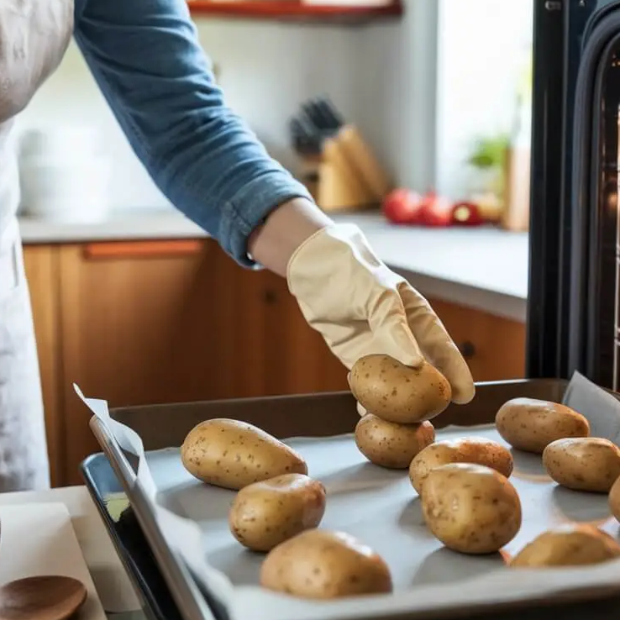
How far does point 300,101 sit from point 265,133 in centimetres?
15

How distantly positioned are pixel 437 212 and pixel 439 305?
2.78ft

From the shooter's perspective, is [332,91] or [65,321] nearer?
[65,321]

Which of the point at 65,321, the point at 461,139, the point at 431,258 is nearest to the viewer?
the point at 431,258

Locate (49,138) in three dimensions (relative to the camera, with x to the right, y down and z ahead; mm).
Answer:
(-716, -471, 3207)

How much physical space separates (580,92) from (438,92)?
2.28 m

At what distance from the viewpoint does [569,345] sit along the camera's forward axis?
1125 millimetres

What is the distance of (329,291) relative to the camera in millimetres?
1182

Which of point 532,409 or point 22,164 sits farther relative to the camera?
point 22,164

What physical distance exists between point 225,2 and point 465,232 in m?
1.01

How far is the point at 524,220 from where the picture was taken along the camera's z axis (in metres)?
2.95

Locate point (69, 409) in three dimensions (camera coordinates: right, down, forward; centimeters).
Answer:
(-59, 24, 283)

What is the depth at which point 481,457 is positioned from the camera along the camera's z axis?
3.17 ft

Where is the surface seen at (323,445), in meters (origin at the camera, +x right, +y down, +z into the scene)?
(0.01, 0.13, 1.11)

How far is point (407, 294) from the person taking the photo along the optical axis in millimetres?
1151

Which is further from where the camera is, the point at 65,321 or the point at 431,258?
the point at 65,321

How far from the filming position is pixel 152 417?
1.07 m

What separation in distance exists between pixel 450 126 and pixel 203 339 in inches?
37.6

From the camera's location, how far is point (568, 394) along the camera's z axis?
3.66 ft

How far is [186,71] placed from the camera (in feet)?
4.54

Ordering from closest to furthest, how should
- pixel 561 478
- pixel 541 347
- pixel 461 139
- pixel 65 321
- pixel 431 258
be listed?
pixel 561 478 < pixel 541 347 < pixel 431 258 < pixel 65 321 < pixel 461 139

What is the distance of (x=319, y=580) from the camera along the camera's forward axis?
66 centimetres

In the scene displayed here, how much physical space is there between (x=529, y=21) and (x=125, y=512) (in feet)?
8.42
